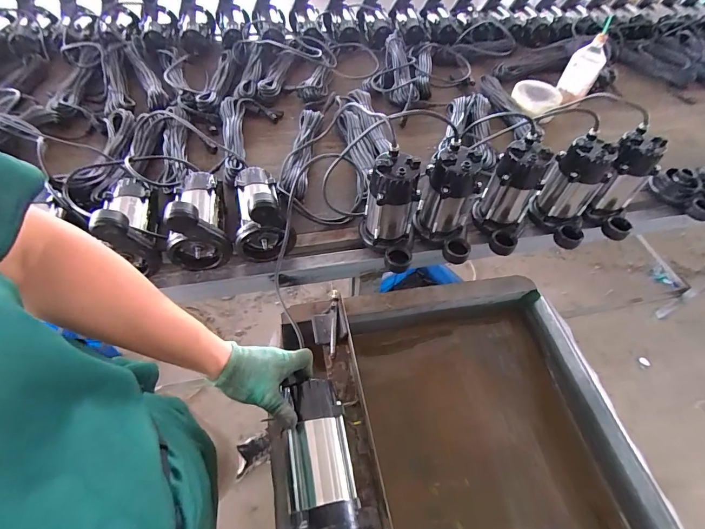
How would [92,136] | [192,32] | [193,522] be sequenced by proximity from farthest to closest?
[192,32], [92,136], [193,522]

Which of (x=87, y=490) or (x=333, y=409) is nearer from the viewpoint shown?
(x=87, y=490)

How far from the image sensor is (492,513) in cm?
68.6

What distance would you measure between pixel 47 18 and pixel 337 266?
4.237 ft

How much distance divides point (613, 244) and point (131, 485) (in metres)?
2.042

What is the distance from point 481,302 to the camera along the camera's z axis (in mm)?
765

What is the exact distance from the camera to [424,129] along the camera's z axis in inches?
40.12

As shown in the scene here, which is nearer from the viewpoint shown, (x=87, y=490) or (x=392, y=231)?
(x=87, y=490)

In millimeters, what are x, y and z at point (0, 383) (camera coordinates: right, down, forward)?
(-200, 68, 205)

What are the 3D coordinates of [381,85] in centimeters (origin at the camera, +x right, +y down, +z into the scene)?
(9.4, -57.2, 115.4)

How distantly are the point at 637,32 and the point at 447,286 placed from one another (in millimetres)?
1402

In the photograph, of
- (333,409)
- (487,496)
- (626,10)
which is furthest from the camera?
(626,10)

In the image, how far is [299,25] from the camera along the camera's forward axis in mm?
1256

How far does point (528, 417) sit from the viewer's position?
2.389ft

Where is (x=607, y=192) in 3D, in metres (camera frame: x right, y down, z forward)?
(0.577, -0.163, 0.816)

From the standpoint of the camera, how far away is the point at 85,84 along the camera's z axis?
3.464 ft

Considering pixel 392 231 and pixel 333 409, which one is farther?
pixel 392 231

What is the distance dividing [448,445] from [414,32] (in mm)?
1299

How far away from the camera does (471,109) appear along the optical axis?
3.465 ft

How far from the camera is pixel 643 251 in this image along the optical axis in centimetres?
169.0

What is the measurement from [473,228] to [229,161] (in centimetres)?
60.6

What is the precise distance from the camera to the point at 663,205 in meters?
0.930

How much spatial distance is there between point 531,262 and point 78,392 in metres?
1.889
